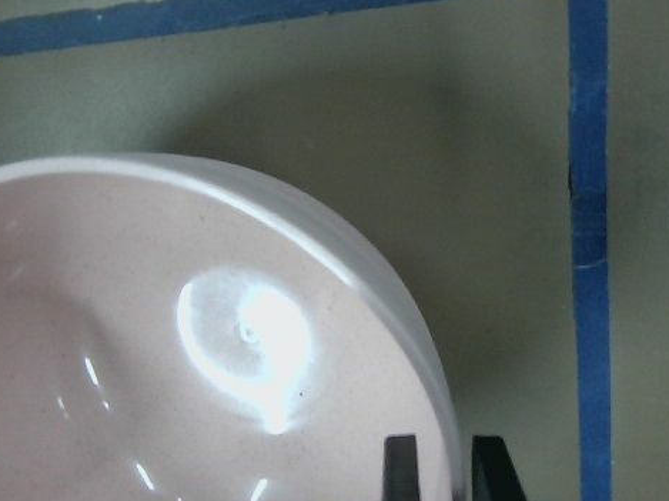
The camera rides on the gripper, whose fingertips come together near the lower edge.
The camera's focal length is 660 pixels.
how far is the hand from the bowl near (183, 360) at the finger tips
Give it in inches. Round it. 4 inches.
